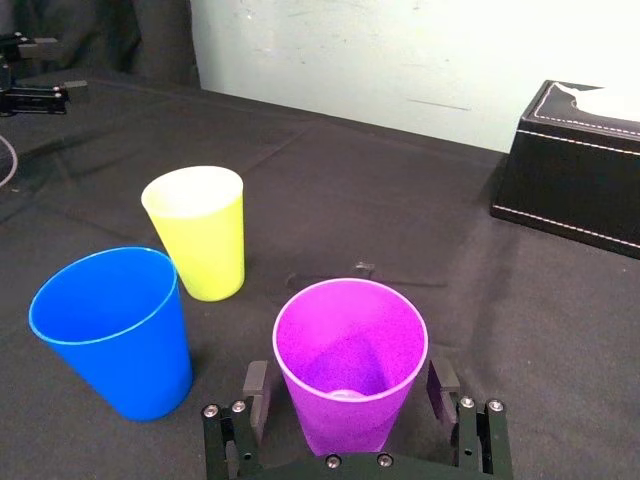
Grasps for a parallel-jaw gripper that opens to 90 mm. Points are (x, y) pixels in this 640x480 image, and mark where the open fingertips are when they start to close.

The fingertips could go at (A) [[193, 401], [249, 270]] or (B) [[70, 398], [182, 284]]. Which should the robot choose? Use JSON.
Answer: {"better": "B", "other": "misses"}

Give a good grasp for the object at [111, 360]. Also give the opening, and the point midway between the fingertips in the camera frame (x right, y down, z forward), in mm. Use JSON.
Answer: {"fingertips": [[32, 376], [204, 293]], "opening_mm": 86, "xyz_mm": [-101, 43, 201]}

